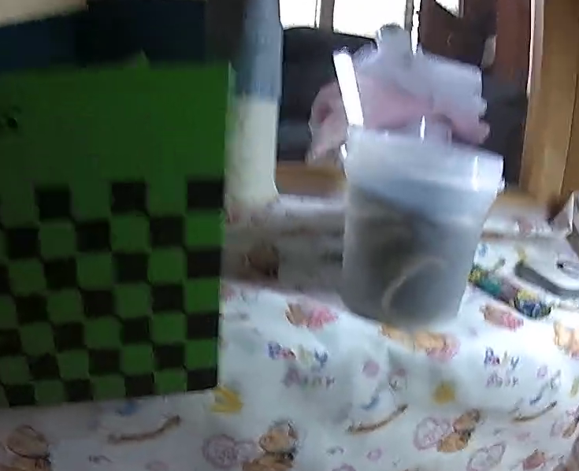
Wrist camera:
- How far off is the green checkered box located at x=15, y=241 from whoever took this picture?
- 6.0 inches.
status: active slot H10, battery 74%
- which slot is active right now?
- the active slot is H10.
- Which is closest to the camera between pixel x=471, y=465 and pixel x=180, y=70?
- Pixel x=180, y=70.
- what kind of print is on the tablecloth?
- little cartoon bears with 'baby bear' lettering
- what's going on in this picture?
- a green and black checkered board or box and a translucent plastic tub sit on a table covered with a baby bear print cloth, with some clutter in the background.
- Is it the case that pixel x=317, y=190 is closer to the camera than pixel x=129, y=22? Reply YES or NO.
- NO.
